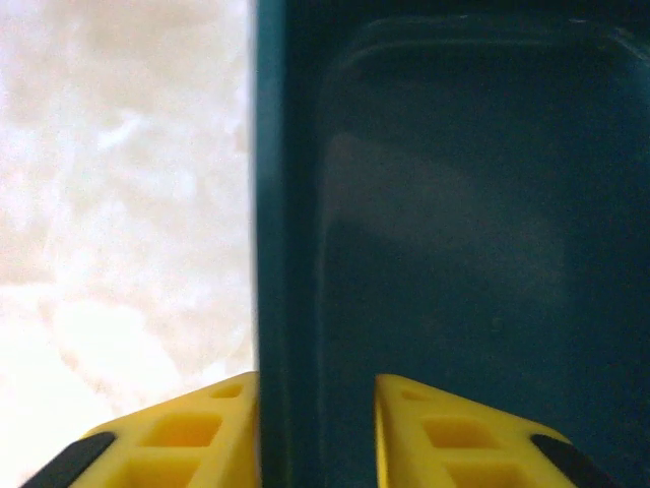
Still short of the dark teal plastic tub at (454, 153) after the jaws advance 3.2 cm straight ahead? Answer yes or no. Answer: yes
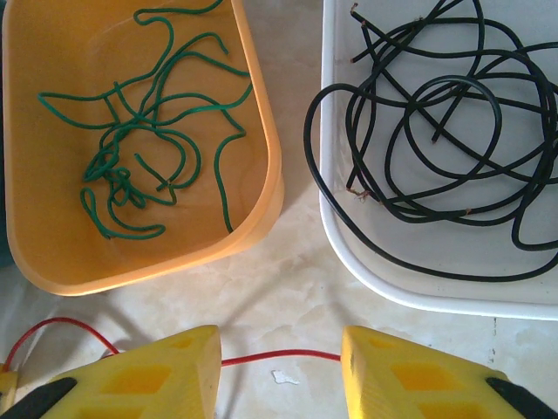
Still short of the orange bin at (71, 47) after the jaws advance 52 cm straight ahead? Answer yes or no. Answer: no
